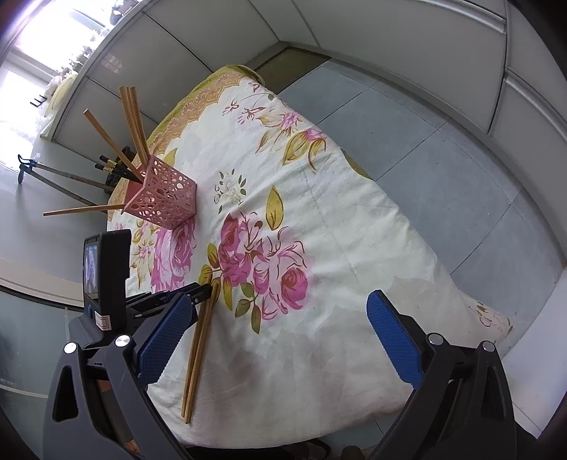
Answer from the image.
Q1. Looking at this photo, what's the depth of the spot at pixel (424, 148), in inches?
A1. about 18.1 inches

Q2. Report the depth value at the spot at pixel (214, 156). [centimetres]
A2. about 34.0 centimetres

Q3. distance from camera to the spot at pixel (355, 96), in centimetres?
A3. about 61.1 centimetres

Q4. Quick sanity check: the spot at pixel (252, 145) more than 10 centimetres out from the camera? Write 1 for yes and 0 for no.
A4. 1

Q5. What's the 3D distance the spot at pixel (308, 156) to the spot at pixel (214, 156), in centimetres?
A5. about 18.0 centimetres

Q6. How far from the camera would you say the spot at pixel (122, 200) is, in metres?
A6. about 0.515 metres

